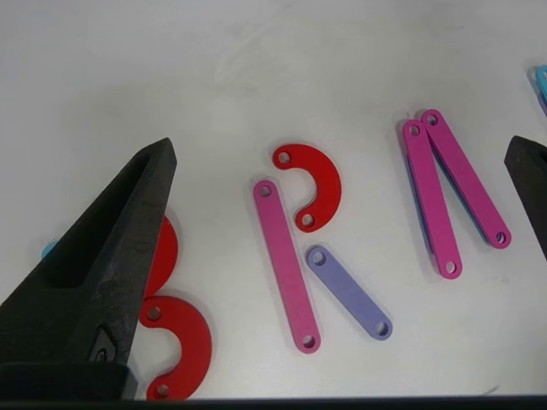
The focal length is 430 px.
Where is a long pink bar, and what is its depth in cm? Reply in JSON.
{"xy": [419, 152], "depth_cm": 34.4}
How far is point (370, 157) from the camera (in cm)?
34.6
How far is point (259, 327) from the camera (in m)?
0.304
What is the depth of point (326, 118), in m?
0.344
